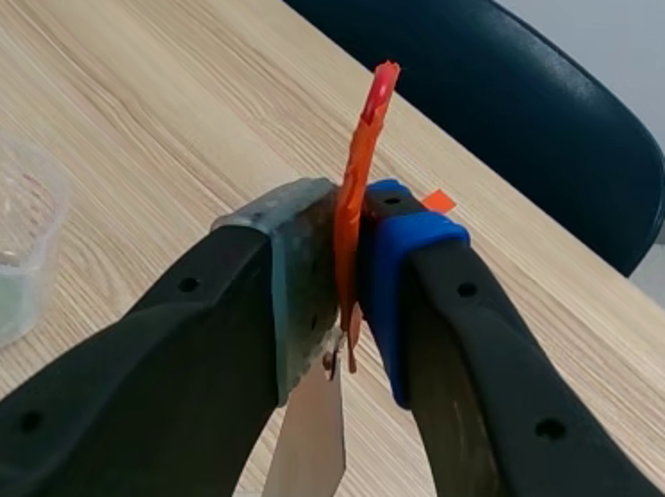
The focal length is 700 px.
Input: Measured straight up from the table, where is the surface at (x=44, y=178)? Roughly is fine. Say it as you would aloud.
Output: seven centimetres
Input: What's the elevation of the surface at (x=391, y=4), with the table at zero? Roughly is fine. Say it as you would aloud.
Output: four centimetres
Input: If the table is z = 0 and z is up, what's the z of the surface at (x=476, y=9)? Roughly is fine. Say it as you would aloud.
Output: seven centimetres
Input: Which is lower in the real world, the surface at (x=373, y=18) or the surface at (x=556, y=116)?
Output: the surface at (x=373, y=18)
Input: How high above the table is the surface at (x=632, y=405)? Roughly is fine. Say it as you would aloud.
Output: zero centimetres
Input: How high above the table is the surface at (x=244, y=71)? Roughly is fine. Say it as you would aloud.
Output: zero centimetres
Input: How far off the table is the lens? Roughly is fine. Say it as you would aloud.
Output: thirty-seven centimetres
